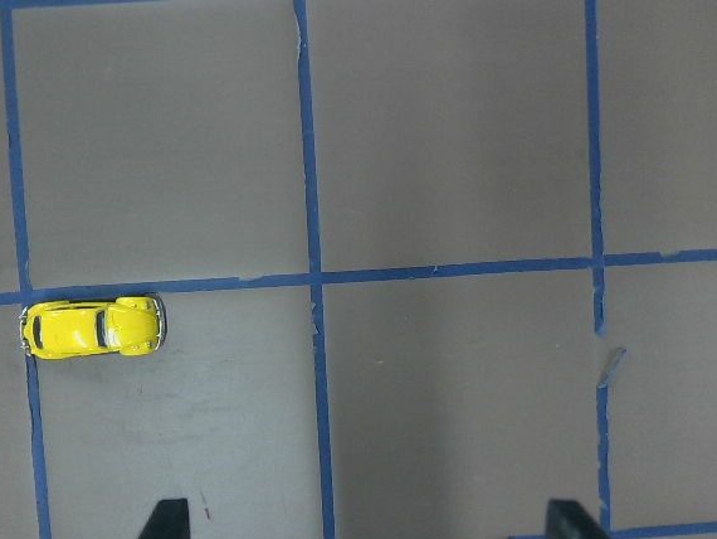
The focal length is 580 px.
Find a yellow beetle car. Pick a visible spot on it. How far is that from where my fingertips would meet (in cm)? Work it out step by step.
Where the fingertips would meet: at (363, 513), depth ≈ 16.0 cm
Yellow beetle car: at (128, 326), depth ≈ 46.1 cm
Forward = object depth − fingertip depth = 46.1 − 16.0 = 30.1 cm
Right of the fingertips ≈ -16.2 cm
Down from the fingertips ≈ -4.0 cm
Total distance = √(forward² + right² + down²) = √(30.1² + (-16.2)² + (-4.0)²) = 34.4 cm
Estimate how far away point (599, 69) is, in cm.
49.2
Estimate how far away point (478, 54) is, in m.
0.489
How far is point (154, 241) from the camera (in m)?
0.490
